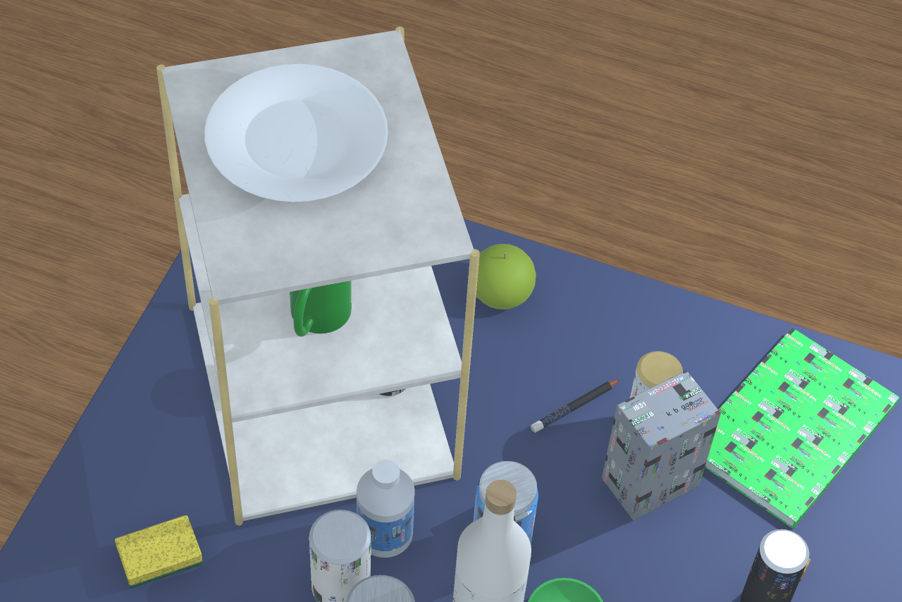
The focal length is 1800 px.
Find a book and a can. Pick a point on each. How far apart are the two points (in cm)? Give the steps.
Book: pixel (795, 426), depth ≈ 214.8 cm
Can: pixel (338, 554), depth ≈ 190.6 cm
Difference in the image plane ≈ 54.4 cm
Depth difference = 214.8 - 190.6 = 24.2 cm
Distance = √(difference in the image plane² + depth difference²) = √(54.4² + 24.2²) = 59.5 cm
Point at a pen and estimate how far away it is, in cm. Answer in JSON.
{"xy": [573, 406], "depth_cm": 216.1}
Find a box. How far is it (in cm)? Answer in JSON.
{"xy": [659, 444], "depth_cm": 195.9}
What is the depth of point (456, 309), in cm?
225.2
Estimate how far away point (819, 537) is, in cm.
208.0
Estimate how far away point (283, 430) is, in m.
2.128
